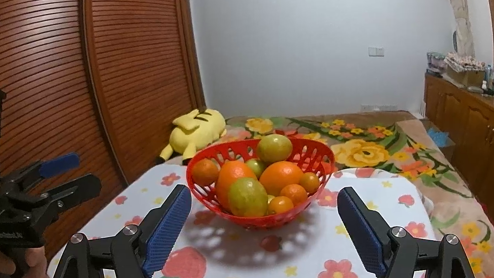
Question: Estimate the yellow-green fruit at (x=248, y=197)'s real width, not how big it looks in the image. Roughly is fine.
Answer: 5 centimetres.

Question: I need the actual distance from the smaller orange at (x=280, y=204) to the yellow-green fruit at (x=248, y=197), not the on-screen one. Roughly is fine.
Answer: 5 centimetres.

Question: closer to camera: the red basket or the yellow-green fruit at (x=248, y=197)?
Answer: The yellow-green fruit.

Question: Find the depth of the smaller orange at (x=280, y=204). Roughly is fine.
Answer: 27 centimetres.

